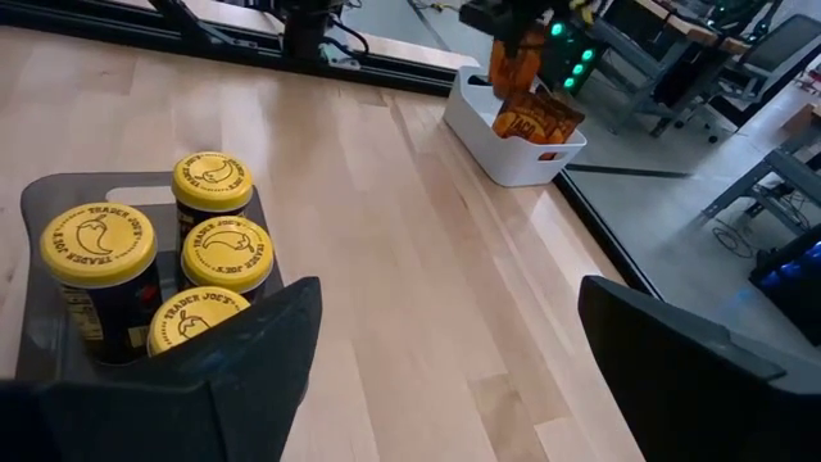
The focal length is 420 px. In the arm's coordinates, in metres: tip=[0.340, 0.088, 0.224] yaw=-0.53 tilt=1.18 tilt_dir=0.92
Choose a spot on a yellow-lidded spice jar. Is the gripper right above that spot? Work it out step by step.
Yellow-lidded spice jar: pixel (228, 245)
Where the gripper would land: below the image
Offset right in the image ≈ -0.086 m
Offset up in the image ≈ 0.103 m
Image right, in the arm's axes = (cos(yaw), sin(yaw)) = (cos(-0.53), sin(-0.53)) = (0.863, -0.506)
Image up, in the arm's axes = (-sin(yaw), cos(yaw)) = (0.506, 0.863)
Move = offset right × image right + offset up × image up = -0.086 × (0.863, -0.506) + 0.103 × (0.506, 0.863) = (-0.022, 0.132) m
Goal = tip + move = (0.340, 0.088) + (-0.022, 0.132) = (0.318, 0.220) m
Length of the move = √((-0.022)² + 0.132²) = 0.134 m
Lined up (within 0.02 m)? 0.134 ≥ 0.02, so no
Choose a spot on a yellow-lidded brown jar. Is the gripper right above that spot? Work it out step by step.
Yellow-lidded brown jar: pixel (98, 239)
Where the gripper would land: below the image
Offset right in the image ≈ -0.148 m
Offset up in the image ≈ 0.088 m
Image right, in the arm's axes = (cos(yaw), sin(yaw)) = (cos(-0.53), sin(-0.53)) = (0.863, -0.506)
Image up, in the arm's axes = (-sin(yaw), cos(yaw)) = (0.506, 0.863)
Move = offset right × image right + offset up × image up = -0.148 × (0.863, -0.506) + 0.088 × (0.506, 0.863) = (-0.083, 0.151) m
Goal = tip + move = (0.340, 0.088) + (-0.083, 0.151) = (0.257, 0.239) m
Length of the move = √((-0.083)² + 0.151²) = 0.172 m
Lined up (within 0.02 m)? 0.172 ≥ 0.02, so no
